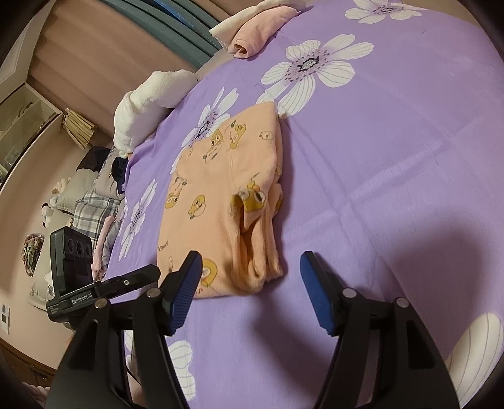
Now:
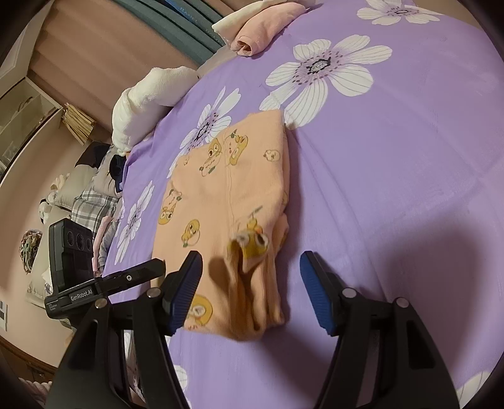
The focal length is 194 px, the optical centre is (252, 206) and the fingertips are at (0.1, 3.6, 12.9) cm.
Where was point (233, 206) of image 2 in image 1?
[235, 179]
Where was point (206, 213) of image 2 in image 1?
[210, 189]
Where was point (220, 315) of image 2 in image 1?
[224, 273]
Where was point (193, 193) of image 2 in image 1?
[198, 177]
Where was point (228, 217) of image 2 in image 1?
[230, 188]
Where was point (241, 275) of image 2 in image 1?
[242, 232]
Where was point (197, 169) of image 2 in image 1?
[201, 158]
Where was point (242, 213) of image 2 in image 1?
[242, 181]
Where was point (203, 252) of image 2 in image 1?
[209, 218]
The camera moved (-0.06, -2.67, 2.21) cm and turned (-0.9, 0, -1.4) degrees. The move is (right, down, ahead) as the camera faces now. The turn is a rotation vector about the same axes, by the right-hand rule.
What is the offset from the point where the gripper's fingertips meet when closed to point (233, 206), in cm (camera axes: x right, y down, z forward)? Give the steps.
Same point in image 1: (235, 179)
Lens distortion: small
Without the rotation = (235, 179) rotated by (0.9, 0, 1.4) degrees = (236, 175)
Parallax in y = 175 − 206 = -31 px
Pixels from centre = 175 − 206 = -31 px
Depth = (focal length × move down − pixels from centre × move ahead) / parallax = (194 × (-2.67) − (-31) × 2.21) / (-31) = (-517.98 − (-68.51)) / (-31) = -449.47 / (-31) = 14.5 cm
Right of the camera = (x − centre x) × depth / focal length = (233 − 252) × 14.5 / 194 = -1.4 cm
Down from the camera = (y − centre y) × depth / focal length = (206 − 206) × 14.5 / 194 = 0.0 cm
Offset = (right, down, depth) − fingertips = (-1.4, 0.0, 14.5) − (0.1, 3.6, 12.9) = (-1.5, -3.6, 1.6) cm
Between the fingers? no
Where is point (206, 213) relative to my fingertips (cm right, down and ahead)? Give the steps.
Same point in image 1: (210, 189)
Lens distortion: small
Without the rotation = (210, 189) rotated by (0.9, 0, 1.4) degrees = (210, 185)
Parallax in y = 185 − 213 = -28 px
Pixels from centre = 185 − 206 = -21 px
Depth = (focal length × move down − pixels from centre × move ahead) / parallax = (194 × (-2.67) − (-21) × 2.21) / (-28) = (-517.98 − (-46.41)) / (-28) = -471.57 / (-28) = 16.8 cm
Right of the camera = (x − centre x) × depth / focal length = (206 − 252) × 16.8 / 194 = -4.0 cm
Down from the camera = (y − centre y) × depth / focal length = (213 − 206) × 16.8 / 194 = 0.6 cm
Offset = (right, down, depth) − fingertips = (-4.0, 0.6, 16.8) − (0.1, 3.6, 12.9) = (-4.1, -3.0, 3.9) cm
Between the fingers? no
